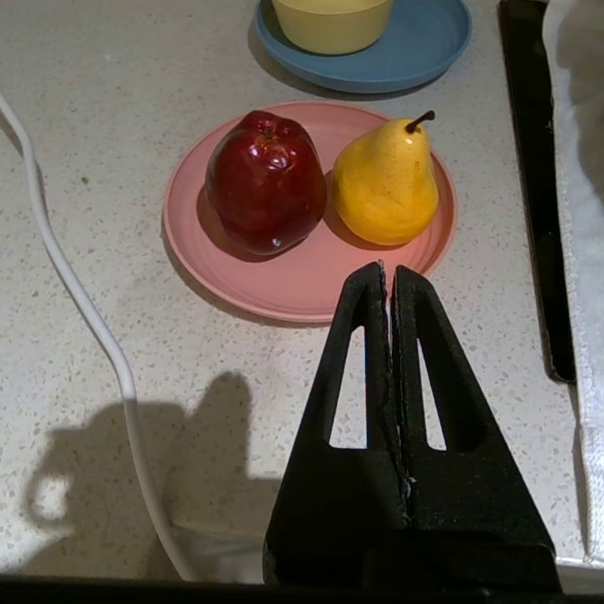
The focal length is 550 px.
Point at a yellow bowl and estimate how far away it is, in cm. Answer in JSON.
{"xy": [332, 26], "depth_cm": 46.5}
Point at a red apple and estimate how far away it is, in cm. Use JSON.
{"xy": [265, 185], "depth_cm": 31.3}
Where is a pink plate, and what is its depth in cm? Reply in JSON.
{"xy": [283, 286], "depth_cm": 36.1}
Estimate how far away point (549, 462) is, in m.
0.312
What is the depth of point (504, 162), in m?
0.443
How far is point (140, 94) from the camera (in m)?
0.463
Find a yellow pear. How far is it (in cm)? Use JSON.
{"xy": [384, 181], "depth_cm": 33.3}
